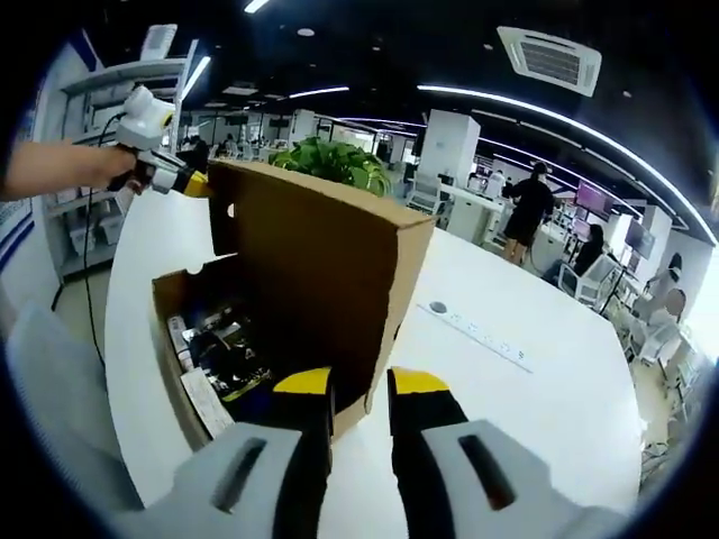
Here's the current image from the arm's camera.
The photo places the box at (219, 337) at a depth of 24 centimetres.
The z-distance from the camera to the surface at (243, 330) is 26 centimetres.
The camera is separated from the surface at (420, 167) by 542 centimetres.
